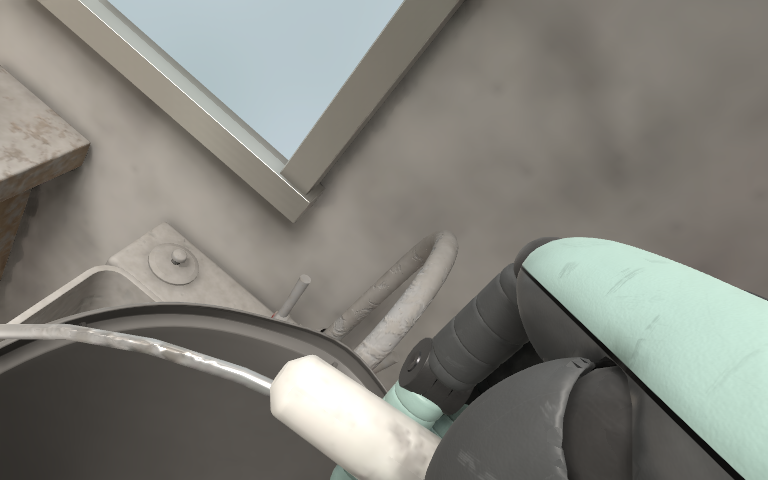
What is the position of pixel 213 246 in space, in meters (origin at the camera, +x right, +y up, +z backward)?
(-0.244, -0.009, -0.777)

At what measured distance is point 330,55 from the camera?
57.8 centimetres

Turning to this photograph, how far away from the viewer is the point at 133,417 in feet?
1.10

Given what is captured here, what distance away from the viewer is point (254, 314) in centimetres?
30.2

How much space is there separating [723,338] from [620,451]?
0.02m

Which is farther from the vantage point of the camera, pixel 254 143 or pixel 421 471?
pixel 254 143

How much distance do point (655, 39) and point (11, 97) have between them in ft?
2.53

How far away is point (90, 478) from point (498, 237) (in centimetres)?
44.9

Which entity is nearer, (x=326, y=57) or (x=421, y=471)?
(x=421, y=471)

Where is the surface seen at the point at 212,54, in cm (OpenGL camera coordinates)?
(-19.7, 21.3, -62.4)

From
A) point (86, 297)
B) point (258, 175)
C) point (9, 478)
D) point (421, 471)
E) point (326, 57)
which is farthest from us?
point (86, 297)

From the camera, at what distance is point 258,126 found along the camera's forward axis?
64.9cm

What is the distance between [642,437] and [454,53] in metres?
0.53

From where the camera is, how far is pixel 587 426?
7.1cm

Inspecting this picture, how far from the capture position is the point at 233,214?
0.74 m

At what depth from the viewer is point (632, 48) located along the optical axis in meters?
0.49

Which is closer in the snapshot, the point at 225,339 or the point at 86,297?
the point at 225,339

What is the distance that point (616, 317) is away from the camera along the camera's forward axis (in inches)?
3.13

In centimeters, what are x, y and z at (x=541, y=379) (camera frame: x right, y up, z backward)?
(2.3, -2.0, -7.9)

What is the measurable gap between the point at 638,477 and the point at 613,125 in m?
0.52

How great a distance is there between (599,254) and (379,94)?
1.557 feet

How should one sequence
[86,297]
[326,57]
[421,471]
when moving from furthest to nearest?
[86,297]
[326,57]
[421,471]

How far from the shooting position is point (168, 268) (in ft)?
2.36
